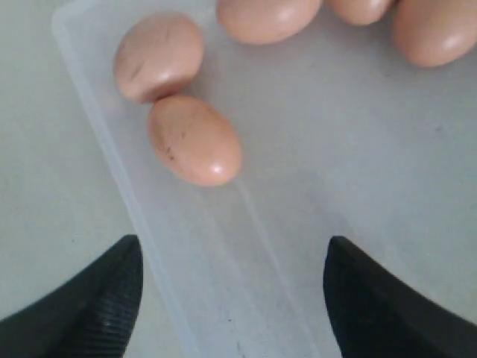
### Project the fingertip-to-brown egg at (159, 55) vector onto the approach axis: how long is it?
9.9 centimeters.

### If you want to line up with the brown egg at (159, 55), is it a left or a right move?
Left.

